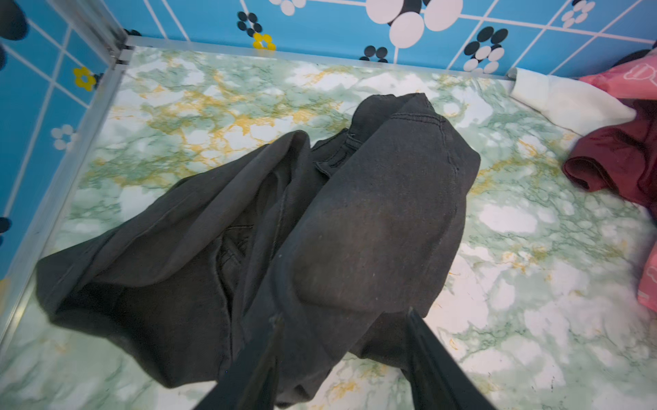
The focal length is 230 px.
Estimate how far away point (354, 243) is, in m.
0.157
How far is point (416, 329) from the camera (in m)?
0.080
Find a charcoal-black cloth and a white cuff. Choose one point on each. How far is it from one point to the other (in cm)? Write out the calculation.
Charcoal-black cloth: at (320, 219), depth: about 15.1 cm
White cuff: at (569, 103), depth: about 39.3 cm
Gap across the image: about 43.6 cm
Depth gap = 39.3 - 15.1 = 24.2 cm
Straight-line distance = sqrt(gap across the image^2 + depth gap^2) = sqrt(43.6^2 + 24.2^2) = 49.9 cm
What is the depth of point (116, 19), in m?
0.352
